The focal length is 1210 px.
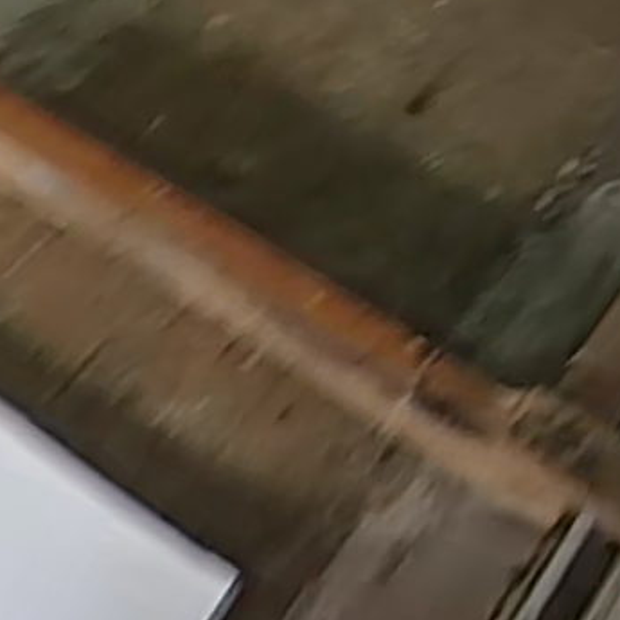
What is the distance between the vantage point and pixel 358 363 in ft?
1.79

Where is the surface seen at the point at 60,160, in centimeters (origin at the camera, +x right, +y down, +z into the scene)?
(-12.3, -7.3, 58.7)

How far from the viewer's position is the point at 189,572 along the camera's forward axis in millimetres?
499

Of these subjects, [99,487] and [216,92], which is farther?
[216,92]

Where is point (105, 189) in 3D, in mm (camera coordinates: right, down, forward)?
(-99, -58, 579)

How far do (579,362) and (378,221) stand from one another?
0.511 ft

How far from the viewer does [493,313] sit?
60.2cm

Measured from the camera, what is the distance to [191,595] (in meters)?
0.49

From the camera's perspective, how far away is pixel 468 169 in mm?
667

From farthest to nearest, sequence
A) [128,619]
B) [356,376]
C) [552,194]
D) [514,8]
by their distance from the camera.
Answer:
1. [514,8]
2. [552,194]
3. [356,376]
4. [128,619]

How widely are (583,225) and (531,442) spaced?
17.9 centimetres

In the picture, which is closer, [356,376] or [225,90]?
[356,376]

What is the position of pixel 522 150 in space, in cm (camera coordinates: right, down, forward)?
(11.8, -8.9, 67.5)

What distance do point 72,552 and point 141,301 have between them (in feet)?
0.45

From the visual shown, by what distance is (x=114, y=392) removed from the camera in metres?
0.58

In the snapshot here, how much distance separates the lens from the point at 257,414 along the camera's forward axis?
0.57 meters

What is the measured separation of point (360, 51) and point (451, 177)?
0.341ft

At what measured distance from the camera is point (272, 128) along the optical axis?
0.68m

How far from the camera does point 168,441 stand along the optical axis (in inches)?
22.03

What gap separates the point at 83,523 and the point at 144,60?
0.979 ft

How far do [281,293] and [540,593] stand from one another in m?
0.17

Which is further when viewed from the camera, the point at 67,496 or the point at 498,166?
the point at 498,166

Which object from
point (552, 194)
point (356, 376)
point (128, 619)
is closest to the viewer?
point (128, 619)
